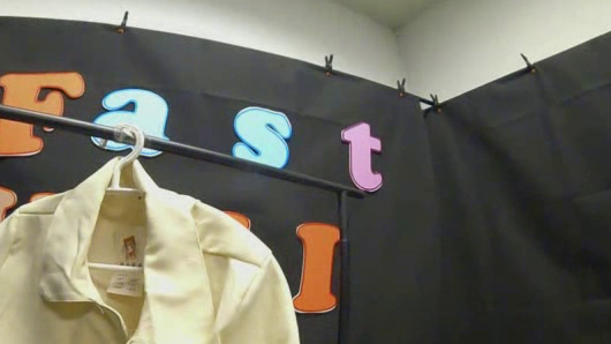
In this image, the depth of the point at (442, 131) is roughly 5.6 ft.
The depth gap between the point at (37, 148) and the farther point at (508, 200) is 1.7 ft.
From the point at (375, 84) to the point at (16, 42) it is 4.8 ft.
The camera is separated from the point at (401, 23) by 9.5 ft.
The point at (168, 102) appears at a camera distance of 3.6 ft.
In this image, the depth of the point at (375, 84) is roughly 5.3 ft.
